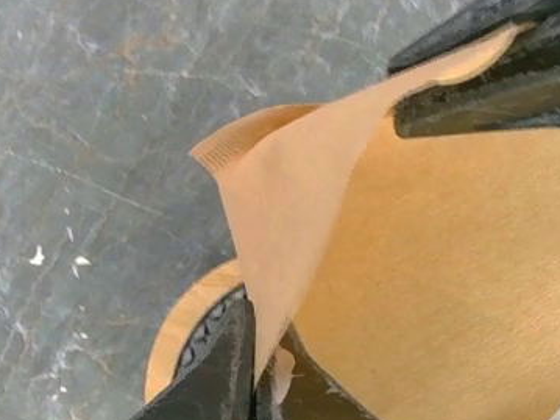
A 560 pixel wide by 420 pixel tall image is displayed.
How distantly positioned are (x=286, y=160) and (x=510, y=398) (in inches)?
2.81

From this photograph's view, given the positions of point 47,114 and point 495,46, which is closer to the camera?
point 495,46

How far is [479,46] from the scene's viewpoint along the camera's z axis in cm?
10.4

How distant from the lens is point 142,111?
1.320ft

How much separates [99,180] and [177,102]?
2.59 inches

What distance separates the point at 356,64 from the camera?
1.385ft

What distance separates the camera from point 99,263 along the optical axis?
38.5 centimetres

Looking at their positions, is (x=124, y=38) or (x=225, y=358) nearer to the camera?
(x=225, y=358)

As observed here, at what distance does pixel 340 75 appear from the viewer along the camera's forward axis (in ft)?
1.377

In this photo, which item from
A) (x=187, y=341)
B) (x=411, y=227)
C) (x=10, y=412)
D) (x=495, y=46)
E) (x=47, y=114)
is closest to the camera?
(x=495, y=46)

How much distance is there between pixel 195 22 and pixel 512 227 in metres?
0.312

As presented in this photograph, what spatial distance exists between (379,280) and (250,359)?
44mm

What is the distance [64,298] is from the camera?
1.244ft

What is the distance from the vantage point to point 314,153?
12.2 centimetres

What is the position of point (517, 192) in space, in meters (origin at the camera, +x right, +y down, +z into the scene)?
(0.050, -0.004, 0.145)

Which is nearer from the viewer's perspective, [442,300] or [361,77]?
[442,300]

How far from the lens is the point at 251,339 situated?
4.60 inches

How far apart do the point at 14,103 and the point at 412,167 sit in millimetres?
317

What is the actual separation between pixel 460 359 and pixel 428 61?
0.066 m

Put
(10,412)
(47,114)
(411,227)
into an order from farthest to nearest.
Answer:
1. (47,114)
2. (10,412)
3. (411,227)

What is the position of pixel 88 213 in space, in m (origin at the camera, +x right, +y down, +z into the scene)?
(-0.111, 0.002, 0.389)

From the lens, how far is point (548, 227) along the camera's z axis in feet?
0.480

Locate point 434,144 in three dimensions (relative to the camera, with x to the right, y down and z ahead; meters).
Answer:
(0.032, -0.014, 0.142)
